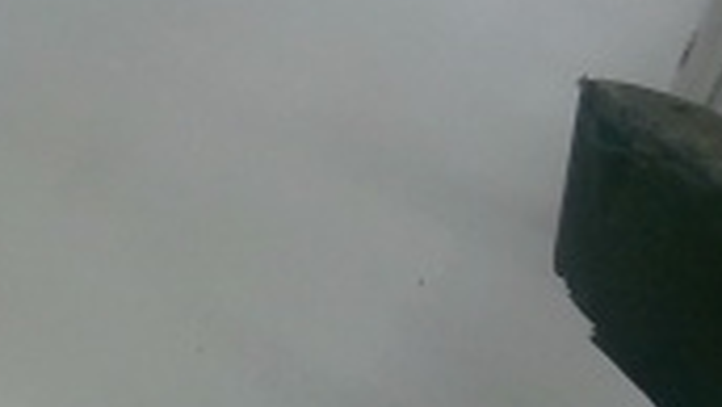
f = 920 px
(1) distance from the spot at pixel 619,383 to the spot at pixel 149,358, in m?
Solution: 0.093 meters
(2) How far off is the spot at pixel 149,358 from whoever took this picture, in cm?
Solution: 18.5 centimeters
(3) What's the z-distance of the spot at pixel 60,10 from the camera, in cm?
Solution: 24.3 centimeters
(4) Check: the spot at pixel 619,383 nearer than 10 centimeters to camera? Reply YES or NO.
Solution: NO
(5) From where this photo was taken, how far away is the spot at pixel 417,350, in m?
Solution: 0.192 meters
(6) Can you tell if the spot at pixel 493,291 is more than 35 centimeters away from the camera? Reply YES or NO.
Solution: NO
